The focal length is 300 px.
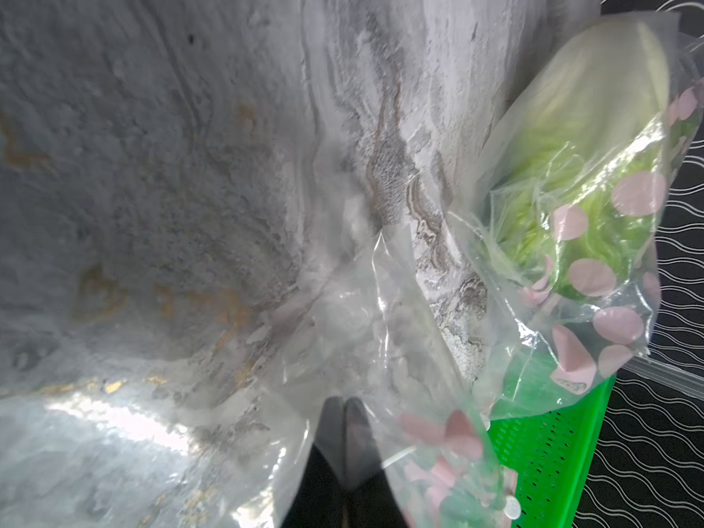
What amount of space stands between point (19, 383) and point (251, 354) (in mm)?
71

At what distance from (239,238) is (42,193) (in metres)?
0.056

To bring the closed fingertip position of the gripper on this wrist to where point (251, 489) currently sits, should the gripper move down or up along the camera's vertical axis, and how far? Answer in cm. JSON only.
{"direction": "down", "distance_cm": 6.1}

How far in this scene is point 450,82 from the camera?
0.181 meters

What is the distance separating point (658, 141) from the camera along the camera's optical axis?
0.543 feet

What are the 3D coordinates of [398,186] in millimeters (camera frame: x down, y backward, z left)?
(-43, -173, -27)

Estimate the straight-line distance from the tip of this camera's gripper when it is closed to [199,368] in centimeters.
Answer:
6.4

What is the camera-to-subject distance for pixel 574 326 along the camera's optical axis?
0.675ft

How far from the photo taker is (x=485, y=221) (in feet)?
0.687

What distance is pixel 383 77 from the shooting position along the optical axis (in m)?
0.145

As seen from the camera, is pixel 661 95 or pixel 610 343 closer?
pixel 661 95

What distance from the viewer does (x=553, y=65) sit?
200 millimetres

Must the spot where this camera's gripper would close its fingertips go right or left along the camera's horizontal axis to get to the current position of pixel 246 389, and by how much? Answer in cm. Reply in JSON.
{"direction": "left", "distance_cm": 4.7}

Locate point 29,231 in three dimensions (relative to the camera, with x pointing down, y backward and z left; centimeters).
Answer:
(-0.8, -7.8, 8.7)

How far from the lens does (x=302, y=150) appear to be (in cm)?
12.6

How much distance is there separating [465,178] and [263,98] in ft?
0.528

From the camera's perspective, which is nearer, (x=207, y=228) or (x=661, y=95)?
(x=207, y=228)

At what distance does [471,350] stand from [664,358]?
81.2 centimetres

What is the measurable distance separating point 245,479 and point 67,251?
12.5 centimetres

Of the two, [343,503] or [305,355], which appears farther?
[305,355]

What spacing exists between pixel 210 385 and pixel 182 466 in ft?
0.108

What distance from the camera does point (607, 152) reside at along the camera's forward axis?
0.172 meters

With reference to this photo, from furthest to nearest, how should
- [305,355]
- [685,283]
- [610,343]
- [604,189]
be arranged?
[685,283] → [610,343] → [604,189] → [305,355]

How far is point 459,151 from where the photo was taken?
20.5 cm

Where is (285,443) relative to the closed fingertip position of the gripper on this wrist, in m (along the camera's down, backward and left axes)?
(0.044, -0.064, 0.034)

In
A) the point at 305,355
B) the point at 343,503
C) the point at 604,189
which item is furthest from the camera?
the point at 604,189

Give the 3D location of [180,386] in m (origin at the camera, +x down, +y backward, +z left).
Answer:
(0.045, -0.116, 0.067)
